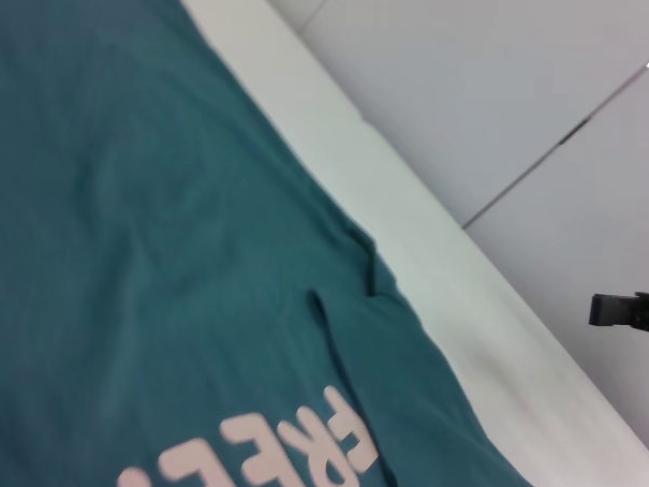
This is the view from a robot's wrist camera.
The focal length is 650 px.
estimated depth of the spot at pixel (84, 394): 0.254 metres.
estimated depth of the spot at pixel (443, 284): 0.658 metres.
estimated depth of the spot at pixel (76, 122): 0.386 metres.
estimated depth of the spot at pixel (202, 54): 0.609 metres.
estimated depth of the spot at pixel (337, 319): 0.440 metres.
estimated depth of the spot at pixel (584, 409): 0.710 metres.
